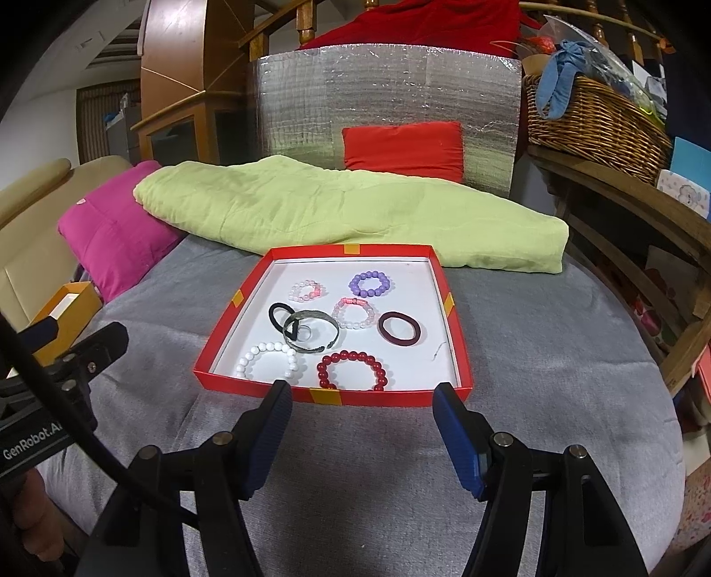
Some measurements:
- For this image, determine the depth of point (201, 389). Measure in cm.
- 24.9 centimeters.
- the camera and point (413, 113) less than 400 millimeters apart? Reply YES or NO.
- NO.
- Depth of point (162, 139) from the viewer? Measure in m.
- 0.705 meters.
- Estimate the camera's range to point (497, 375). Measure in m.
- 0.258 meters.
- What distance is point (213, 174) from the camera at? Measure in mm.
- 491 millimeters.
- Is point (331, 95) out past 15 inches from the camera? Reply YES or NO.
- YES.
